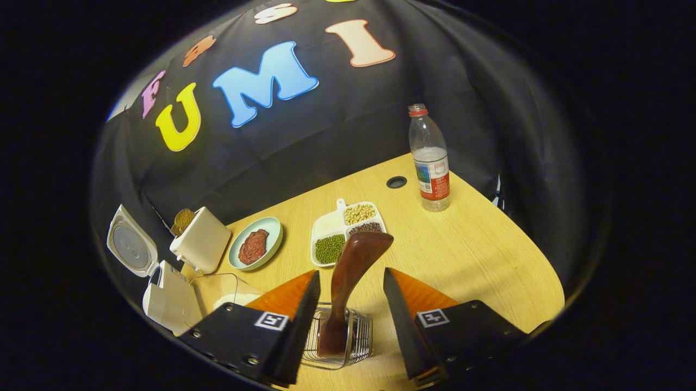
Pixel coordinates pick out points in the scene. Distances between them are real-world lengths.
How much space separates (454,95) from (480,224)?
48.3 cm

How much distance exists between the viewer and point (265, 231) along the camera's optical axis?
18.22 inches

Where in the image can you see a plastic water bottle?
[429, 159]

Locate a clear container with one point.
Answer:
(223, 290)

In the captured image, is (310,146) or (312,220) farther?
(310,146)

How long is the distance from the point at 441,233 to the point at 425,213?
6.8cm

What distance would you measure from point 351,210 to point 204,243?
490 mm

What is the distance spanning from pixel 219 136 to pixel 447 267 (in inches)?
32.18

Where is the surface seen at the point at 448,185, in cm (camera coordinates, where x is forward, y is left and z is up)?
(28.3, -18.1, 2.5)

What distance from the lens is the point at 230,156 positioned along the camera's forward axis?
0.557 m

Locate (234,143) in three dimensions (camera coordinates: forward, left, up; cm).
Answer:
(53.1, 43.9, 23.7)

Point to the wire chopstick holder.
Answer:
(360,339)

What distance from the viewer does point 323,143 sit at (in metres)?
0.570

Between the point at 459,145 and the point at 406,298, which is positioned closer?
the point at 406,298

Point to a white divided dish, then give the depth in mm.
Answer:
(344, 229), 361 mm

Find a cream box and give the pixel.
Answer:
[201,238]

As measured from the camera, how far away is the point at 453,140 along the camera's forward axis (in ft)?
1.690

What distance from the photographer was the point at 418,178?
0.298 metres

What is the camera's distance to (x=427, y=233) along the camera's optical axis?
0.937 feet

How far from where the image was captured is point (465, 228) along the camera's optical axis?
255 millimetres

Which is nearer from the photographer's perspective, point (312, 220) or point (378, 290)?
point (378, 290)

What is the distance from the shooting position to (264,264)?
36.8cm

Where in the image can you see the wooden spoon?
(351, 277)
